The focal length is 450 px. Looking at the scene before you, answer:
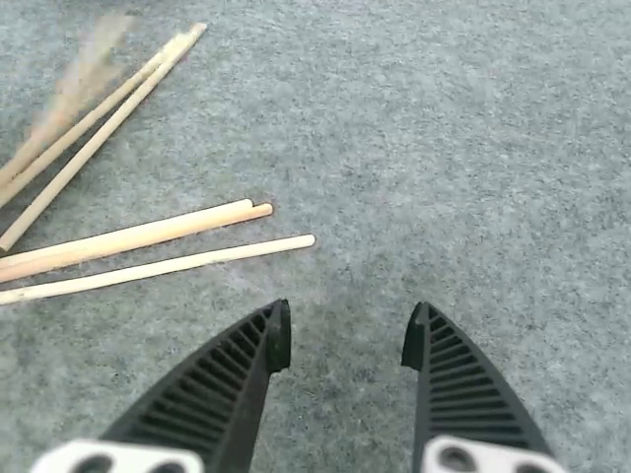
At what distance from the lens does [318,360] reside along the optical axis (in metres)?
0.17

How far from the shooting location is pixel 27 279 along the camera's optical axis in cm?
17.9

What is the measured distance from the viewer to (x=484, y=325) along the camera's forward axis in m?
0.19

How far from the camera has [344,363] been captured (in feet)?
0.57

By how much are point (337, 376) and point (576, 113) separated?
0.692ft

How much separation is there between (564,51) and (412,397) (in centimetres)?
25.1

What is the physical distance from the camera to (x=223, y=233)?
199mm

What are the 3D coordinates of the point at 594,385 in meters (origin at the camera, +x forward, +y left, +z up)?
(0.180, -0.113, -0.061)

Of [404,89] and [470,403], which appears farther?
[404,89]

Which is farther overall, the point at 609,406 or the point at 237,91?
the point at 237,91

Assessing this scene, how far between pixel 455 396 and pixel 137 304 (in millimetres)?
129

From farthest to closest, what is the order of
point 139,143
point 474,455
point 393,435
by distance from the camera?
point 139,143, point 393,435, point 474,455

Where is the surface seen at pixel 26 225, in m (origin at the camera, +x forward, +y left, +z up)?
(0.191, 0.121, 0.003)

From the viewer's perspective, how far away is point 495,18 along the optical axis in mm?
304

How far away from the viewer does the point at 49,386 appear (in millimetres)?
161

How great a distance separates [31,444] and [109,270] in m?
0.07

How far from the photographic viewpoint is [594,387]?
17.9cm

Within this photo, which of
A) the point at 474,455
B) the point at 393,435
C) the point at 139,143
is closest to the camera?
the point at 474,455

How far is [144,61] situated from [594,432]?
0.28 m

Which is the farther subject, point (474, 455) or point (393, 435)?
point (393, 435)

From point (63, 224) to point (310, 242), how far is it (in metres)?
0.11

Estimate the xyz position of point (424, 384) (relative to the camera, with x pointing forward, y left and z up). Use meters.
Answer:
(0.103, -0.026, -0.035)

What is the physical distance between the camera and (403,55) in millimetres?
276
